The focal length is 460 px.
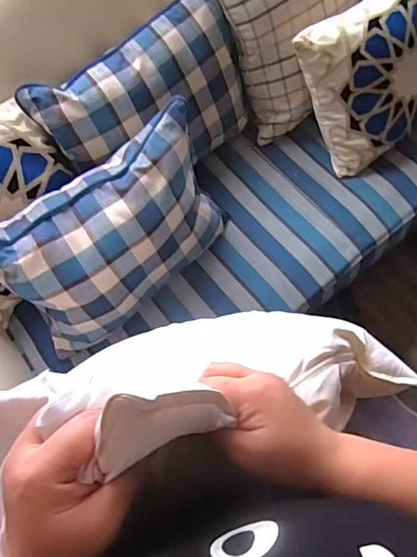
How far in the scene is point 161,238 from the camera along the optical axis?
93.1 centimetres

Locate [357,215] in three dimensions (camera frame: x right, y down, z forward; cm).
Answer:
(38.8, -16.4, 116.6)

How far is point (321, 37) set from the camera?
0.99 meters

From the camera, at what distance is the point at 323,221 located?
117.1 centimetres

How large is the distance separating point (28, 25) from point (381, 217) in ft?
3.08

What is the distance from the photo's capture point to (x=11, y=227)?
2.919 feet

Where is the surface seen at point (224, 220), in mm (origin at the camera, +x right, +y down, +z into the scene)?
(43, -146, 1157)

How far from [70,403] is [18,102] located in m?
0.83

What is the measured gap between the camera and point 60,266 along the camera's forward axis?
869 mm

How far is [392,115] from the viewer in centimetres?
108.7

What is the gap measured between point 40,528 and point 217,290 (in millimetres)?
852

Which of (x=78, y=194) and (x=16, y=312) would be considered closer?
(x=78, y=194)

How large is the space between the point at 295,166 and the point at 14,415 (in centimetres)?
104.8

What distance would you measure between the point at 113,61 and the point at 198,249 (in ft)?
1.42

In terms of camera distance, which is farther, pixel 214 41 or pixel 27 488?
pixel 214 41

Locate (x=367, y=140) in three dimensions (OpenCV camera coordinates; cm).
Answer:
(39.7, -34.4, 111.6)

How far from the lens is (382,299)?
157.4cm

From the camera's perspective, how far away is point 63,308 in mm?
900

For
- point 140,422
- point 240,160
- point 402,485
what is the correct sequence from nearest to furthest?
point 140,422, point 402,485, point 240,160

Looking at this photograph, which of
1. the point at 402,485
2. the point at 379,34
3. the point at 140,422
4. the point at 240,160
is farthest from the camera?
the point at 240,160

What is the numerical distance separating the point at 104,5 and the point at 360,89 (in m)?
0.64

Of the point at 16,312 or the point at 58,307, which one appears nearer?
the point at 58,307

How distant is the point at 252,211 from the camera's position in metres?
1.19
